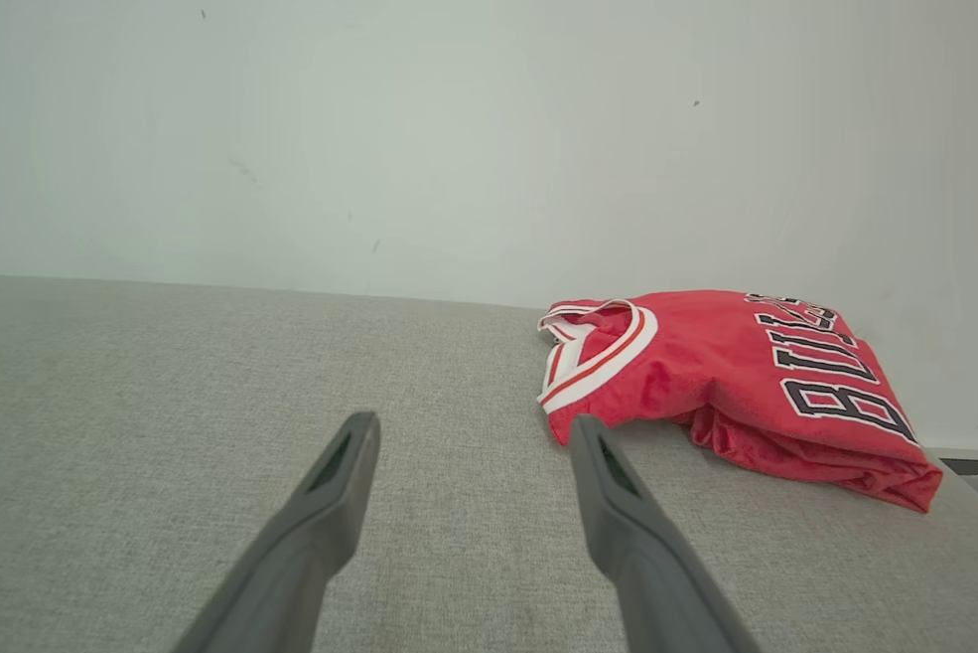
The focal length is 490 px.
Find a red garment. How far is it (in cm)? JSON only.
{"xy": [744, 366], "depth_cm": 27.0}
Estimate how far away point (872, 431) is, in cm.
24.2
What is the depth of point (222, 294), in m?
0.39
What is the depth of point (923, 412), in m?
0.78
